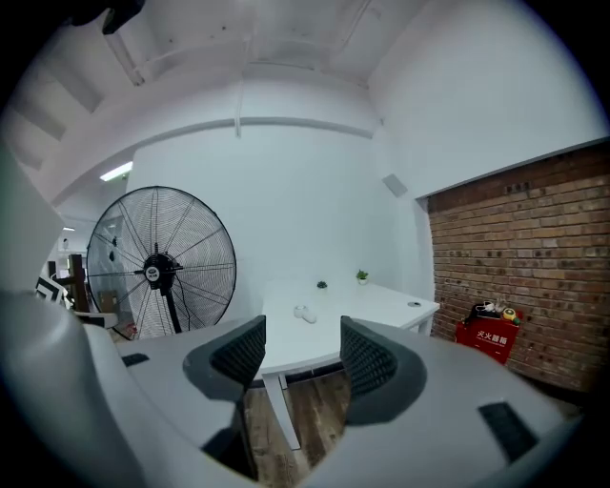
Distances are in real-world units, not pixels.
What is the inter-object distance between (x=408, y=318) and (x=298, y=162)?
1134mm

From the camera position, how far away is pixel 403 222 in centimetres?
111.5

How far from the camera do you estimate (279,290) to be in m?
0.909

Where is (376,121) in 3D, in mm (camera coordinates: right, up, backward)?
(749, 1286, -1108)

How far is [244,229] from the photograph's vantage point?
0.877 metres

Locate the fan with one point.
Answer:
[160,263]

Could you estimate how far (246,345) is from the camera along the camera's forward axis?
8.0cm

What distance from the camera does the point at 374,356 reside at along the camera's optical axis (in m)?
0.066

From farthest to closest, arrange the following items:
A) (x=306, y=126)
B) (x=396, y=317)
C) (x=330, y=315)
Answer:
(x=306, y=126) > (x=330, y=315) > (x=396, y=317)

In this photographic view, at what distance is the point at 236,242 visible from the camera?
86.2 cm

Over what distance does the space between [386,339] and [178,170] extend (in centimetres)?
133.5

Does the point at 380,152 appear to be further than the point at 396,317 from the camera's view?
Yes

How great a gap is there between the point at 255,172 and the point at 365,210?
86.5 centimetres

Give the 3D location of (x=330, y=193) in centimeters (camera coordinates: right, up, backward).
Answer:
(19.6, 39.2, -101.8)

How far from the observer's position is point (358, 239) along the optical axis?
1.053 metres

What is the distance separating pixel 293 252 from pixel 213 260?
476 millimetres

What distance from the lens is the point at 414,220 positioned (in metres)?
1.018

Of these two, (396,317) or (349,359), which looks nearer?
(349,359)
